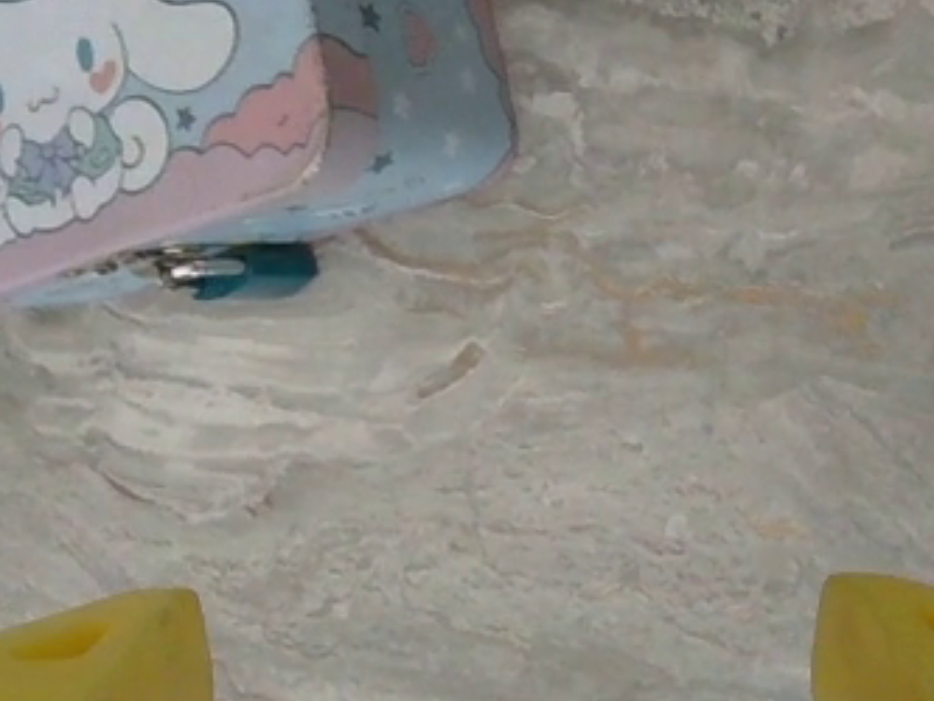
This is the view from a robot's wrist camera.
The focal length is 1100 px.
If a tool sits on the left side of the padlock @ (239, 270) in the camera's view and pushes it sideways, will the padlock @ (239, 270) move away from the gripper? No.
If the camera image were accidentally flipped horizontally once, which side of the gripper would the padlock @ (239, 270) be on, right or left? Right.
